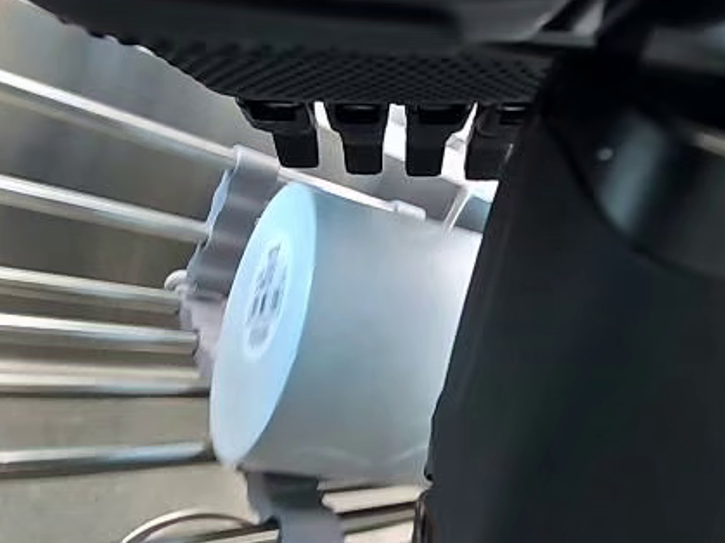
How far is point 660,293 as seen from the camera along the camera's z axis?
43mm

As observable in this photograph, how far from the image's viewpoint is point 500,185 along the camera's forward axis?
0.062m

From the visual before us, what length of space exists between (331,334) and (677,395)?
0.244 ft

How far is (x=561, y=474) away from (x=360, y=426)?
0.230 feet

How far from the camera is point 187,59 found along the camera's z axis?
0.070 metres

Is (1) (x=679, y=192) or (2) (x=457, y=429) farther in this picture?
(2) (x=457, y=429)

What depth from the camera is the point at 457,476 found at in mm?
66

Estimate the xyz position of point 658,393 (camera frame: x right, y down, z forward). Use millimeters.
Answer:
(27, 11, 46)

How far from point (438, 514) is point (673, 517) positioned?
30mm

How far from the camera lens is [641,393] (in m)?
0.046

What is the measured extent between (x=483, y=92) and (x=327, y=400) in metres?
0.072

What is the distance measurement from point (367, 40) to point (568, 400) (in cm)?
4.1

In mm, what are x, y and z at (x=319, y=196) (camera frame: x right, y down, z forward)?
(-10, -18, 121)

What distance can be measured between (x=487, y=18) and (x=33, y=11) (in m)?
0.262

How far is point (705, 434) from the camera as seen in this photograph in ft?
0.151

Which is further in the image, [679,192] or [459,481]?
[459,481]

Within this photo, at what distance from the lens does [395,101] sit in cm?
8.4

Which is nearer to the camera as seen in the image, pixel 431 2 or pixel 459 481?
pixel 431 2

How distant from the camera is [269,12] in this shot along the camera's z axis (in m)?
0.049

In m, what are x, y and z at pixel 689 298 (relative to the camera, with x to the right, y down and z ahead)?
(0.028, 0.002, 0.042)

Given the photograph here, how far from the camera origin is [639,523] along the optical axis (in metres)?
0.051
